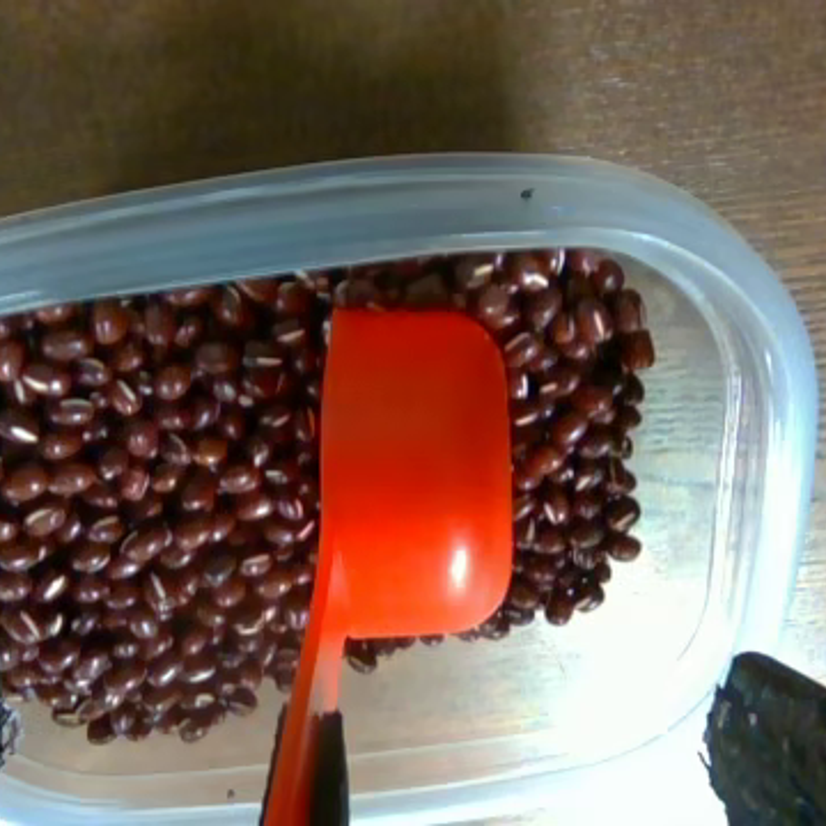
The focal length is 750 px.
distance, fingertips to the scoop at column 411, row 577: 0.8 in
